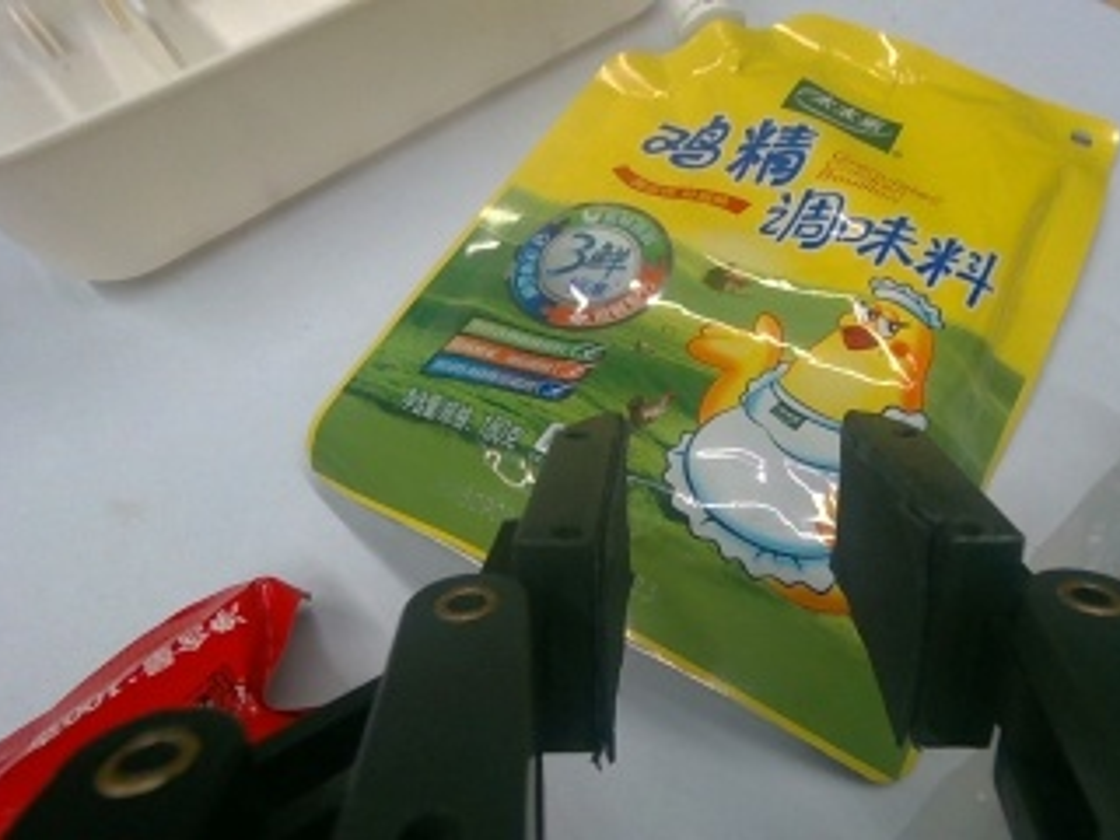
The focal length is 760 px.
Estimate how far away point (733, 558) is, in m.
0.144
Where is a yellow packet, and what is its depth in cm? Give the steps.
Location: (778, 246)
Edge pixels: (506, 188), (999, 455)
Span in the image = sqrt((999 - 506)^2 + (455 - 188)^2) = 561 px
True span ≈ 14.3 cm
Depth = focal length * true span / span in the image = 760 * 14.3 / 561 = 19.4 cm
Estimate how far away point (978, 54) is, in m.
0.250
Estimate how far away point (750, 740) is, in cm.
14.8
